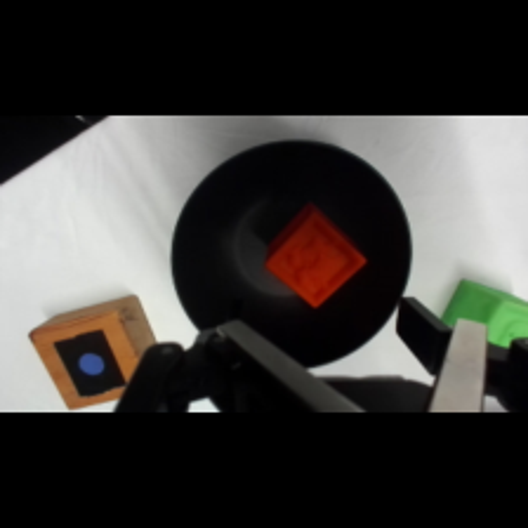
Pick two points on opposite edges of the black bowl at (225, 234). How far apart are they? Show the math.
Real size: about 16.7 cm
Edges: (185, 209), (403, 285)
Size in the image = sqrt((403 - 185)^2 + (285 - 209)^2) = 231 px
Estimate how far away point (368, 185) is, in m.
0.20
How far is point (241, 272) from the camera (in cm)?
26.6
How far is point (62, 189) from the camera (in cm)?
25.2
